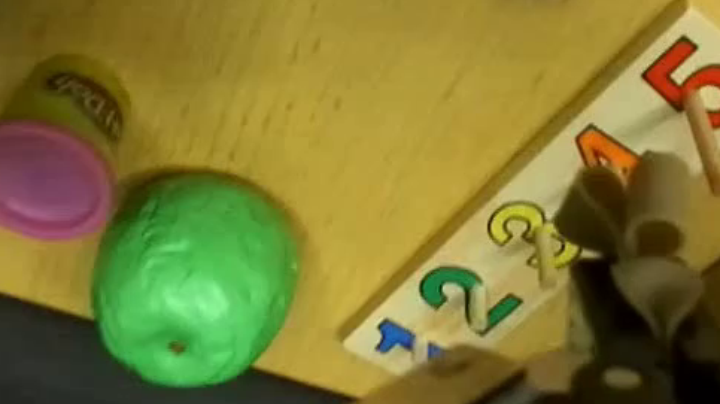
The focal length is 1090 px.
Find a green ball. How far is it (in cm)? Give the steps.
Position in the image: (196, 267)
Opposite edges: (195, 173), (195, 385)
Span in pixels = 385 - 173 = 212 px
Actual span ≈ 7.9 cm
Depth = focal length * actual span / span in pixels = 1090 * 7.9 / 212 = 40.6 cm
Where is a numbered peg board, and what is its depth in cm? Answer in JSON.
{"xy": [693, 58], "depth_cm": 37.4}
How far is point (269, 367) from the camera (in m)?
0.504
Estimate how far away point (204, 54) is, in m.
0.398
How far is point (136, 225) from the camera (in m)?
0.396
